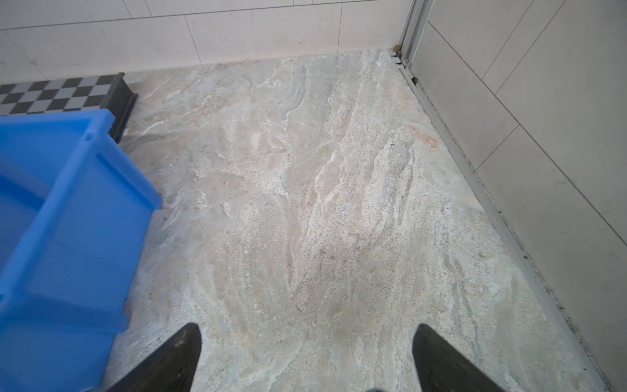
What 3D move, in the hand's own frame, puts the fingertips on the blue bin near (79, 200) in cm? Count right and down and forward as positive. [-20.2, -0.2, +12.1]
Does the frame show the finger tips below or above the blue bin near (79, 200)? below
